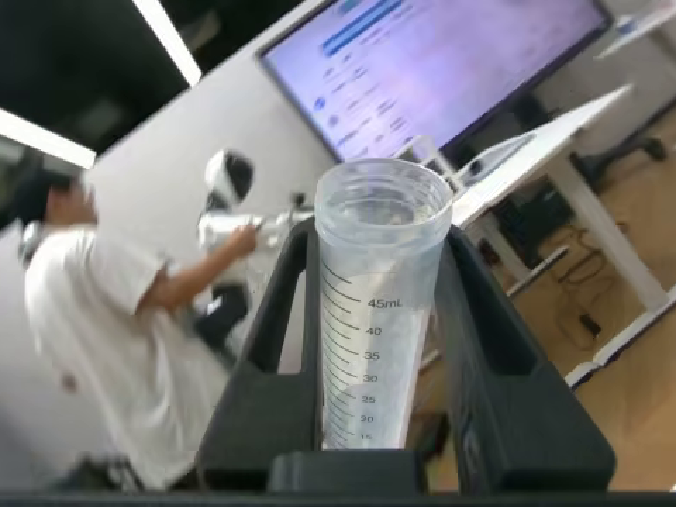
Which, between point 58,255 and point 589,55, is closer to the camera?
point 58,255

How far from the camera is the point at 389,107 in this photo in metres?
2.765

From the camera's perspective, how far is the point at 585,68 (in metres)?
3.208

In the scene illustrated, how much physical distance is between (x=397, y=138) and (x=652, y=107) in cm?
202.6

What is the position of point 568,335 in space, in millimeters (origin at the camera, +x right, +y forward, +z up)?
(926, 1822, -331)

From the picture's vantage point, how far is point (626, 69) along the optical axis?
3.247 meters

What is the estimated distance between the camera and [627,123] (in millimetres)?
3258

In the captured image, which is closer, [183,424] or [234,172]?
[183,424]

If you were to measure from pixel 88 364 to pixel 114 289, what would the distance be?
202 millimetres

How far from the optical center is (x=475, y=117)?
110.01 inches

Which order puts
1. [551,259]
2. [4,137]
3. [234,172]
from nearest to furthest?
[234,172], [551,259], [4,137]

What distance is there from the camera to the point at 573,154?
304.4 centimetres

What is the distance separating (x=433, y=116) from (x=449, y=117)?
0.106 m

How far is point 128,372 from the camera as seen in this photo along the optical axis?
1175 millimetres

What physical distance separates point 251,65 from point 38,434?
283.8cm

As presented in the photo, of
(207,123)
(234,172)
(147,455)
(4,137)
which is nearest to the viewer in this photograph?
(147,455)

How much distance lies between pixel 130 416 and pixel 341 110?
2111 millimetres

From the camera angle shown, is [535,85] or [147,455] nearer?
[147,455]

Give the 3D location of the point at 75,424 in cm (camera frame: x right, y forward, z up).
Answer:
(-175.7, 302.2, -114.5)

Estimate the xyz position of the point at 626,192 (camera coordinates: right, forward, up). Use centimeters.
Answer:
(166.8, 261.6, 35.5)

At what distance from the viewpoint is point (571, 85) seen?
319.6 centimetres

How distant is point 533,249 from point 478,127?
817 millimetres

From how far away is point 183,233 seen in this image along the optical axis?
302.3cm
